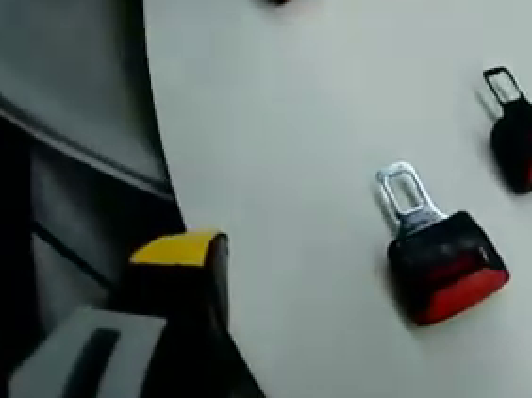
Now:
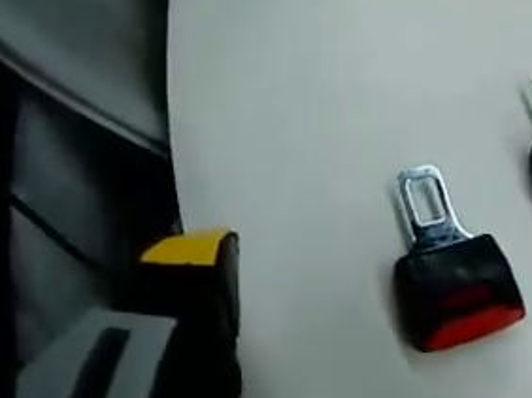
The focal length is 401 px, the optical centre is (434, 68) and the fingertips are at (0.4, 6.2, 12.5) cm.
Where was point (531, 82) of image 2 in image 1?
[480, 78]
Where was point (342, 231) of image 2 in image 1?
[333, 228]
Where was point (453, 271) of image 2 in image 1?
[437, 249]
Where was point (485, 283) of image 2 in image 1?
[468, 255]
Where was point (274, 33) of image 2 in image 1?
[247, 69]
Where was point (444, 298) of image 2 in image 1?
[433, 272]
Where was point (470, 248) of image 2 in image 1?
[449, 226]
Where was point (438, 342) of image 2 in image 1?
[434, 314]
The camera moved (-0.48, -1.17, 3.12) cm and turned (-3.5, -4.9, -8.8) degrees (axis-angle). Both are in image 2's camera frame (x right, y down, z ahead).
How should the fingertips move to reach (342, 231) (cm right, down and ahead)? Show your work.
Same point in image 1: (333, 228)
Lens distortion: large, but it has little effect on this depth
Corrected for the turn = (333, 228) rotated by (3.5, 4.9, 8.8) degrees = (350, 184)
Parallax in y = 184 - 231 = -47 px
Pixels from centre = 184 - 68 = 116 px
Depth = (focal length · move down - pixels from centre · move ahead) / parallax = (401 · (-1.17) - 116 · 3.12) / (-47) = (-469.17 - 361.92) / (-47) = -831.09 / (-47) = 17.7 cm
Right of the camera ≈ -4.4 cm
Down from the camera ≈ 7.8 cm
From the fingertips = (right, down, depth) - fingertips = (-4.4, 7.8, 17.7) - (0.4, 6.2, 12.5) = (-4.8, 1.6, 5.2) cm
Is that point where the fingertips would close? no
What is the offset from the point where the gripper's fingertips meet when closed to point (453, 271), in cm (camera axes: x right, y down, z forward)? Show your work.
Same point in image 1: (437, 249)
Lens distortion: too large to triangulate
Depth ≈ 15.6 cm
Right of the camera ≈ 0.8 cm
Down from the camera ≈ 8.7 cm
From the fingertips = (right, down, depth) - fingertips = (0.8, 8.7, 15.6) - (0.4, 6.2, 12.5) = (0.4, 2.5, 3.1) cm
Is that point where the fingertips would close? no
